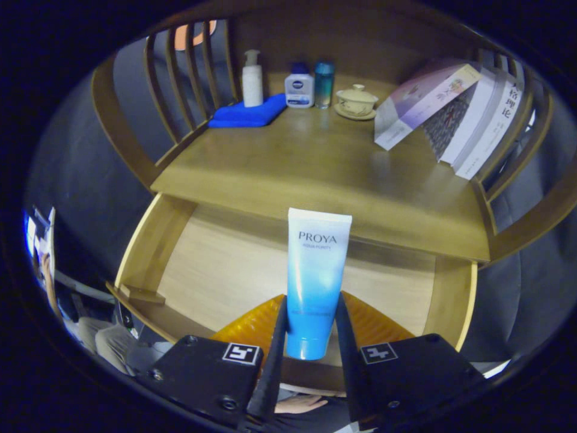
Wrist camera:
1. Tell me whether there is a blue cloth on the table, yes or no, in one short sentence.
Yes, a blue cloth is lying on the table.
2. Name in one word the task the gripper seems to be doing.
Tidying
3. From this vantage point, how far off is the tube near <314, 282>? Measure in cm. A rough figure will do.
12
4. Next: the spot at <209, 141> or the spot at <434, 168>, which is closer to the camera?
spot at <434, 168>
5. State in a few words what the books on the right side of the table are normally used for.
Reading
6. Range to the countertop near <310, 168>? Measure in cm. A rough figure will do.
24
